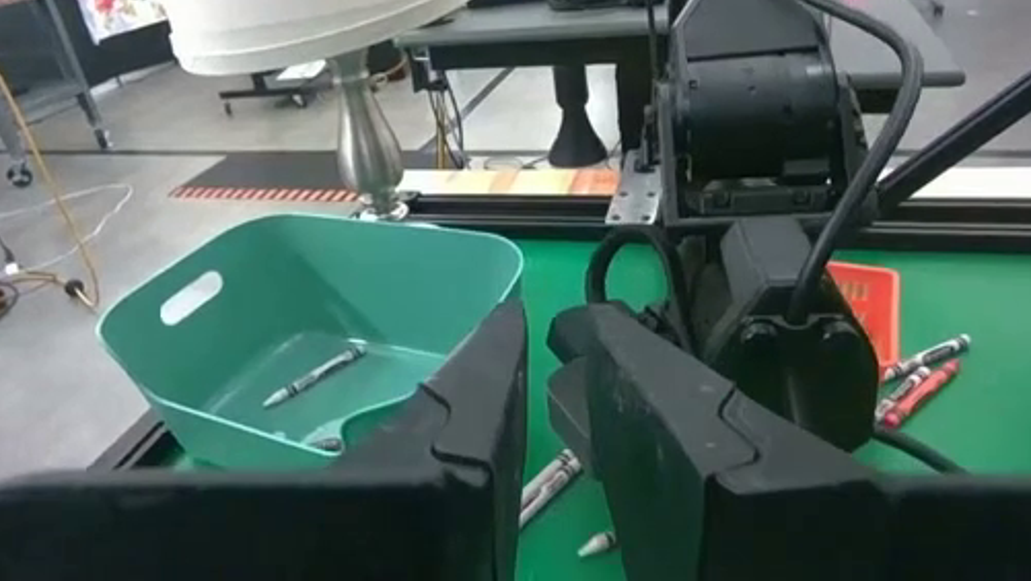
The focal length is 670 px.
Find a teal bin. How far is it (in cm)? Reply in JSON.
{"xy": [305, 285], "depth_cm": 58.9}
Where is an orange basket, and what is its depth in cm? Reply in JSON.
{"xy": [867, 283], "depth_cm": 48.7}
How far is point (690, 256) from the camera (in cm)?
28.7
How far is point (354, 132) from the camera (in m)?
0.590
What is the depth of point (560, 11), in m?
1.072
